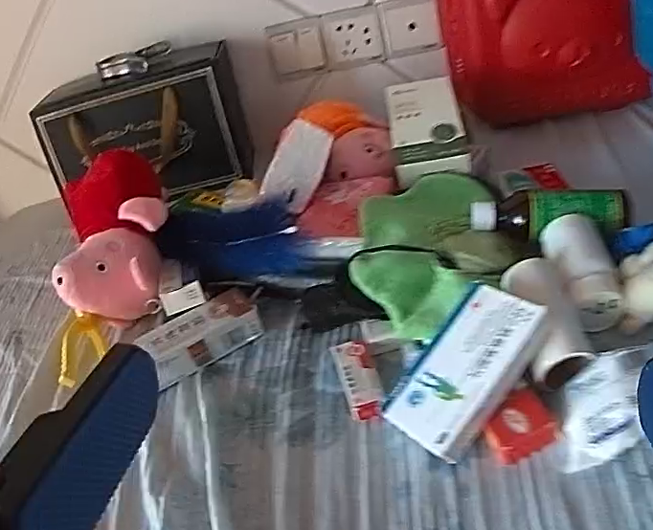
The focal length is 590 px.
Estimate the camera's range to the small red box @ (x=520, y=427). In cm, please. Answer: 34.7
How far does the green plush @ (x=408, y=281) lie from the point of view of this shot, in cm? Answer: 46.1
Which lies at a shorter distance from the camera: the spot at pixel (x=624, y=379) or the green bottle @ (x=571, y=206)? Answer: spot at pixel (x=624, y=379)
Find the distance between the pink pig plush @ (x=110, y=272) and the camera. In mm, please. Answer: 522
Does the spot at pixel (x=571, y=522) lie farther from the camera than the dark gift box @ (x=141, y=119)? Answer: No.
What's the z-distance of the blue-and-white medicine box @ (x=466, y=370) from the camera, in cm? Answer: 37.0
